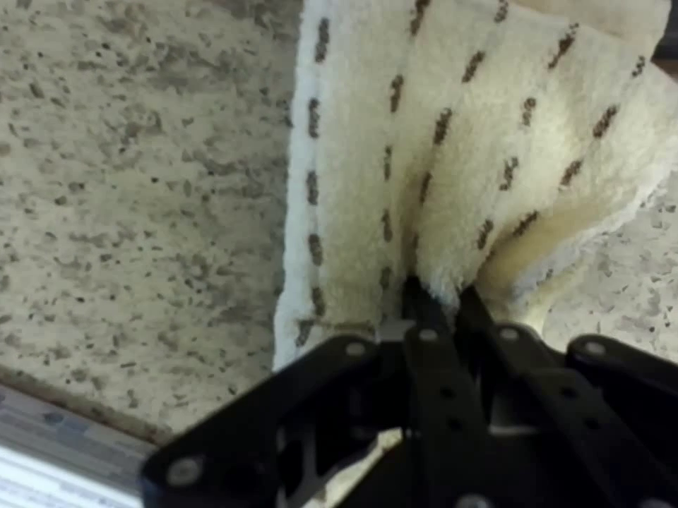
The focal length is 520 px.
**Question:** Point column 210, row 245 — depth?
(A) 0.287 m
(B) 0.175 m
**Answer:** (B) 0.175 m

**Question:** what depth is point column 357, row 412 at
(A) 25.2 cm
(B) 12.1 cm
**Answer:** (B) 12.1 cm

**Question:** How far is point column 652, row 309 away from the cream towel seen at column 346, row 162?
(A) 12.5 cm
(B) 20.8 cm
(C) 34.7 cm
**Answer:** (A) 12.5 cm

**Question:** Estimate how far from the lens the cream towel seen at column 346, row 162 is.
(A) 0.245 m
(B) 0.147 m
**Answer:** (B) 0.147 m

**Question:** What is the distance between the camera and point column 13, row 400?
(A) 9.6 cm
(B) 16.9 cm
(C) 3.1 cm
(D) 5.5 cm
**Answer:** (B) 16.9 cm

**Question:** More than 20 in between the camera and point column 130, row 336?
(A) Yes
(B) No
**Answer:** (B) No

